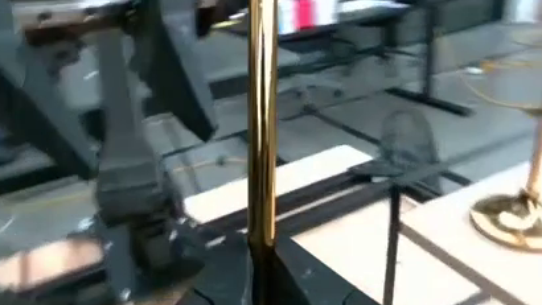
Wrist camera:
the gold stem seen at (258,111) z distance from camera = 9.2 cm
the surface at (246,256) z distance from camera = 8.8 cm
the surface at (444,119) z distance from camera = 307.2 cm
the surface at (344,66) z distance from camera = 417.7 cm
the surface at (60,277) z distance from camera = 49.5 cm
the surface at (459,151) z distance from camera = 264.6 cm
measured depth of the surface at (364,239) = 55.7 cm
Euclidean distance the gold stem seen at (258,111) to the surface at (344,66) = 421.6 cm
